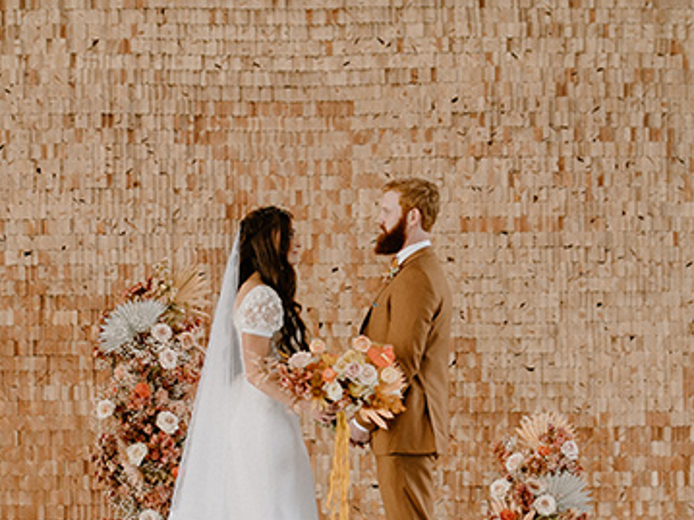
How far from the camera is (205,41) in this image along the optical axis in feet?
32.1

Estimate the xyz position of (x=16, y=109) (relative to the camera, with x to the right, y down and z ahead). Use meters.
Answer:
(-2.22, -1.01, 9.79)

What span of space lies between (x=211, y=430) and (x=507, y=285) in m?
4.44

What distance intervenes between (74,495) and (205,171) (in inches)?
92.4

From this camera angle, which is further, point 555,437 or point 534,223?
point 534,223

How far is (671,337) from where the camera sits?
9.77 meters

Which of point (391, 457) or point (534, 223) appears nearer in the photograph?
point (391, 457)

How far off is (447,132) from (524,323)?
54.5 inches

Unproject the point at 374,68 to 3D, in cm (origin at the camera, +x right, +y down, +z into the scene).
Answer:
(18, -128, 980)

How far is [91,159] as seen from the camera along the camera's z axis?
976cm

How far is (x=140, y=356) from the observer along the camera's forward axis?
21.9ft

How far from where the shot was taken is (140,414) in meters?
6.64

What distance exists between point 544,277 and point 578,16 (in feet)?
5.86

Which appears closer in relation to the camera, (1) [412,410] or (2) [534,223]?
(1) [412,410]

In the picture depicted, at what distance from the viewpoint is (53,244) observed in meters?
9.72

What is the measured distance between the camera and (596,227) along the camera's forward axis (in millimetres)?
9796

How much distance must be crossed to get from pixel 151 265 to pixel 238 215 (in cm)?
67

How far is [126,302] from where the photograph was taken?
22.5 ft

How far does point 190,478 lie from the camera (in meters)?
5.59

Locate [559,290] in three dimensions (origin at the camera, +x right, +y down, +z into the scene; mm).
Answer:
(1428, 210, 9751)

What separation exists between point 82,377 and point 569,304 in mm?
3298
